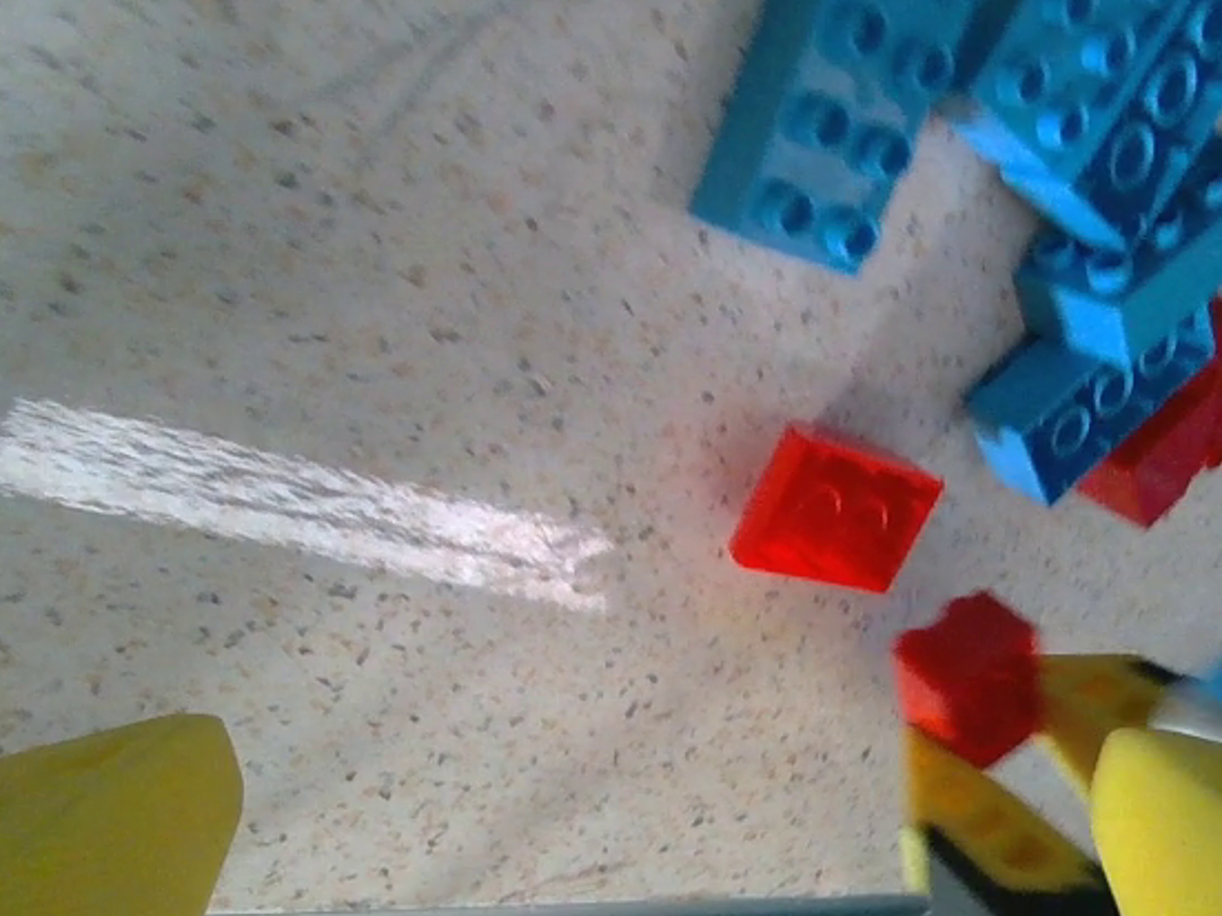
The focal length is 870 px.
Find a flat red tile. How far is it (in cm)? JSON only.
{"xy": [832, 506], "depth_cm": 19.4}
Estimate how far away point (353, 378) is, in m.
0.157
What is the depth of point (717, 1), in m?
0.156
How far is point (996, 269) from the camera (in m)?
0.215
